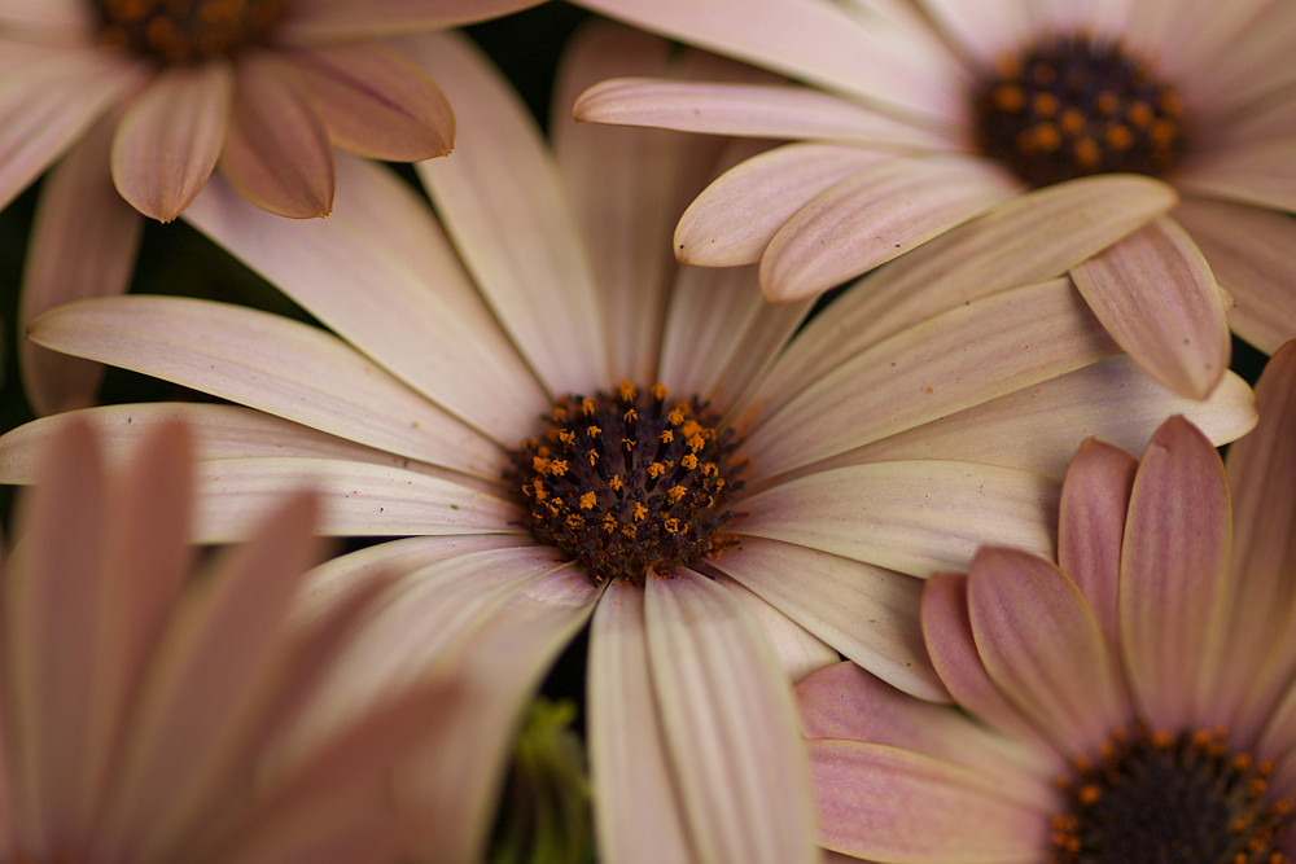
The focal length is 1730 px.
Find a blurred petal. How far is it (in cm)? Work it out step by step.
Pixel: (1176, 580)
Endpoints: (1176, 728), (1178, 417)
Apparent span = √((1178 - 1176)² + (728 - 417)²) = 311 px
True span ≈ 1.6 cm
Distance = focal length × true span / apparent span = 1730 × 1.6 / 311 = 8.9 cm
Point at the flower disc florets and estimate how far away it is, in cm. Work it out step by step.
Pixel: (629, 481)
Endpoints: (509, 473), (738, 488)
Apparent span = √((738 - 509)² + (488 - 473)²) = 229 px
True span ≈ 1.3 cm
Distance = focal length × true span / apparent span = 1730 × 1.3 / 229 = 9.8 cm
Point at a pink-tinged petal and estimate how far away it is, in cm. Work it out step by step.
Pixel: (267, 371)
Endpoints: (42, 316), (497, 448)
Apparent span = √((497 - 42)² + (448 - 316)²) = 474 px
True span ≈ 2.6 cm
Distance = focal length × true span / apparent span = 1730 × 2.6 / 474 = 9.5 cm
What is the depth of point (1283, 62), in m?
0.104
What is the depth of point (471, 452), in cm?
10.1
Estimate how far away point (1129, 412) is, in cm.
9.1
